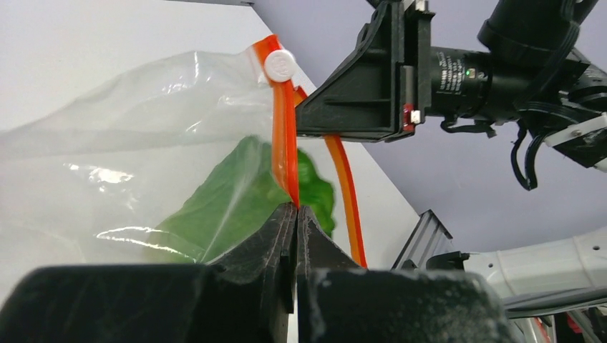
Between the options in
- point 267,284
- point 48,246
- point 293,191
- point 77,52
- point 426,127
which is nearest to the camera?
point 267,284

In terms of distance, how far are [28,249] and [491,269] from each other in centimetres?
56.1

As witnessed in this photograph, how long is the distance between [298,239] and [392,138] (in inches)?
6.84

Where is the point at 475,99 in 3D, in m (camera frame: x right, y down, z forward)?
(0.134, -0.060, 0.245)

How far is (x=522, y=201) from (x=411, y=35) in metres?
0.625

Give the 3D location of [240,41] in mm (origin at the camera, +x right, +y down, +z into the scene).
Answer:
(-151, -302, 699)

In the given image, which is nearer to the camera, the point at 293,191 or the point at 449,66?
the point at 293,191

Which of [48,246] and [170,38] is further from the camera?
[170,38]

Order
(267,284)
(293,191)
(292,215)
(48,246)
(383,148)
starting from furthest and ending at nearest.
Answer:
1. (383,148)
2. (48,246)
3. (293,191)
4. (292,215)
5. (267,284)

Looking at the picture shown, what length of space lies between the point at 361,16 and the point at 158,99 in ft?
1.615

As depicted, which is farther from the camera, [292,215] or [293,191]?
[293,191]

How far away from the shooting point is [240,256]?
0.083 meters

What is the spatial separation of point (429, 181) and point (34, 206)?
741 millimetres

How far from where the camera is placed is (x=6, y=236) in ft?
0.977

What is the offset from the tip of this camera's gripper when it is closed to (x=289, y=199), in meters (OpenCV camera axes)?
(-0.004, -0.005, -0.002)

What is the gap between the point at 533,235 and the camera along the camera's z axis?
0.700 metres

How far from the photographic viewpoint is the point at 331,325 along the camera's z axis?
3.0 cm

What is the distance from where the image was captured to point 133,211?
1.243 ft

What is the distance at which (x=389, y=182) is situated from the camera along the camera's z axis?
0.767m

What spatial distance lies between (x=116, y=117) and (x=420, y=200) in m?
0.684

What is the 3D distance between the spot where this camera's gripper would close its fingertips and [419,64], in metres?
0.147

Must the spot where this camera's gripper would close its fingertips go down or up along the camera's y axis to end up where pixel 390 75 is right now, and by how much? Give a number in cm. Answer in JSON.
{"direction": "up", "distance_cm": 9.0}

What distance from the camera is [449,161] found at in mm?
728

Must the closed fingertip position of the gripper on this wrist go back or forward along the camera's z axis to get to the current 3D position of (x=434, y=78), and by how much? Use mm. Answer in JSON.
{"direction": "forward", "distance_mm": 84}

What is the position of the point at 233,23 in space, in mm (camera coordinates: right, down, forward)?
(-172, -352, 717)

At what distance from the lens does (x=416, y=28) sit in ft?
0.740

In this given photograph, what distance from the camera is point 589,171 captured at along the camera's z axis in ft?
2.001
